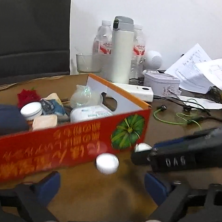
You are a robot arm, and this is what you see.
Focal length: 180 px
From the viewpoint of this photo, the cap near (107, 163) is 219 mm away.
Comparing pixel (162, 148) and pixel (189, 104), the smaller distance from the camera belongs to pixel (162, 148).
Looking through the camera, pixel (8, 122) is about 230 mm away.
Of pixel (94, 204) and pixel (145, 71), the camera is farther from pixel (145, 71).
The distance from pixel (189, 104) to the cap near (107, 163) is 370 mm.
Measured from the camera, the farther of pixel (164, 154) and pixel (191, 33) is pixel (191, 33).
